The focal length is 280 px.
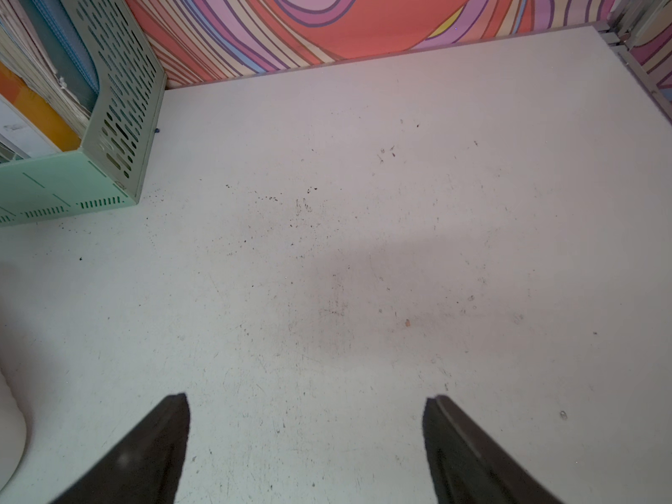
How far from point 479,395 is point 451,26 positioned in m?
0.483

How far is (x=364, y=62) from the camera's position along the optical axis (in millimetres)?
440

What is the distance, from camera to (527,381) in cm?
24.7

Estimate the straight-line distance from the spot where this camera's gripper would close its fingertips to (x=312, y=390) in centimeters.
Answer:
16.7

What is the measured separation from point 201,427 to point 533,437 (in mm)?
270

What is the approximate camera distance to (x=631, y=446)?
22.7 cm

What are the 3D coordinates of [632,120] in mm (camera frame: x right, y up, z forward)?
(337, 140, 356)

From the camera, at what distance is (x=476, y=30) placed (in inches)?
17.93

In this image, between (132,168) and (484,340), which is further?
(132,168)

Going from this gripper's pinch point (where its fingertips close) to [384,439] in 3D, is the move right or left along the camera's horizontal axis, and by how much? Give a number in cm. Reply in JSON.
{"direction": "right", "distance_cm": 4.6}

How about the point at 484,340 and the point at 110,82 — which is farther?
the point at 110,82

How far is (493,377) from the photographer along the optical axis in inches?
9.79

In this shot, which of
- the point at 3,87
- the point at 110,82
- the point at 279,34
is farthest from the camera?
the point at 279,34

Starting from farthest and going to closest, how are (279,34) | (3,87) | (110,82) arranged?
1. (279,34)
2. (110,82)
3. (3,87)

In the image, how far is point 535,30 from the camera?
1.521ft

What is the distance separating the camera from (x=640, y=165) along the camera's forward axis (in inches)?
12.97

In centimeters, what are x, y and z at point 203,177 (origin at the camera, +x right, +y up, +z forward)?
(-17.9, 9.4, 36.5)

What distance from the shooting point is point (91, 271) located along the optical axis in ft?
1.025

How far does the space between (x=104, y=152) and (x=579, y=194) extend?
0.526 m

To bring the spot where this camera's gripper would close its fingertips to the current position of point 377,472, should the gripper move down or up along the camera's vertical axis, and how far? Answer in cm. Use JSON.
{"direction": "down", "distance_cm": 10.9}

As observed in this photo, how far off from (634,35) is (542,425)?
536 millimetres

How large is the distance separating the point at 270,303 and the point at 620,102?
46.7cm

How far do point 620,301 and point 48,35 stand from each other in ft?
1.909

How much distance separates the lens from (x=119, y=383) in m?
0.258

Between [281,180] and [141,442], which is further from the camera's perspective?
[281,180]

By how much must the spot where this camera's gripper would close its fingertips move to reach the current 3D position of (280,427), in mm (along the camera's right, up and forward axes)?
(-40, -89, 143)

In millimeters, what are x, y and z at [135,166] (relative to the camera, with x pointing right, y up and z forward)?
(-272, 107, 357)
